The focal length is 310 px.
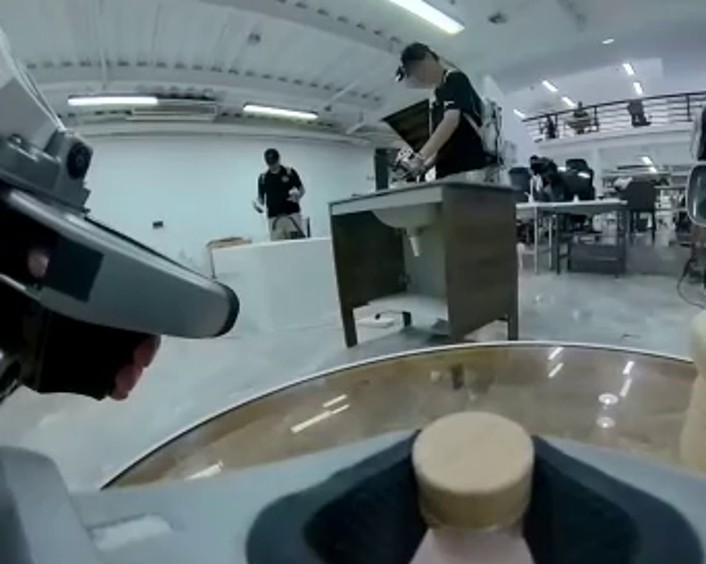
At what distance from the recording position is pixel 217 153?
17.904 ft

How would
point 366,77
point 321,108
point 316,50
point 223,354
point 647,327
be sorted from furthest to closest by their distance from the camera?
1. point 321,108
2. point 366,77
3. point 316,50
4. point 223,354
5. point 647,327

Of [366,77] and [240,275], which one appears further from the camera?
[366,77]

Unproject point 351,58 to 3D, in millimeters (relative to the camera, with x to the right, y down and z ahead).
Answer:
(-206, -2952, 3780)

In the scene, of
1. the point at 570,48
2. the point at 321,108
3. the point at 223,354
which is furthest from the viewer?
the point at 321,108

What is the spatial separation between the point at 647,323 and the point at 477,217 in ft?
4.232

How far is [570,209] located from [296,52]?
3.875m

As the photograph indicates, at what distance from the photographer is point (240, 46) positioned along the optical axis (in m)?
3.416

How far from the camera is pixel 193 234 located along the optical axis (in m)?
5.519

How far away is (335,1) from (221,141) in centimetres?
350.3

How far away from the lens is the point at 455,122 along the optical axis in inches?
56.45

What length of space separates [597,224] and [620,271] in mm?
1132

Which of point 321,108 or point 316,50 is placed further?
point 321,108

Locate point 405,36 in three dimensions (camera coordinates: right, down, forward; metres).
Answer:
(0.406, -2.925, 3.157)

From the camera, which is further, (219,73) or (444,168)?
(219,73)

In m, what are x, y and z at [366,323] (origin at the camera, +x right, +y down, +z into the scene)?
(0.084, 0.279, 2.149)

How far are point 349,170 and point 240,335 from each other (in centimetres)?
477.9

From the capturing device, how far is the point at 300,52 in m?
3.627

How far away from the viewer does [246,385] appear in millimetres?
1492

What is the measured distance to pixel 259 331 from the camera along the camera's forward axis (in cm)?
233.4

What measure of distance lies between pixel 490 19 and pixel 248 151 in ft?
15.145

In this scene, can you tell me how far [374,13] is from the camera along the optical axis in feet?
9.075

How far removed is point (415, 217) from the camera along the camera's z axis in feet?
4.141
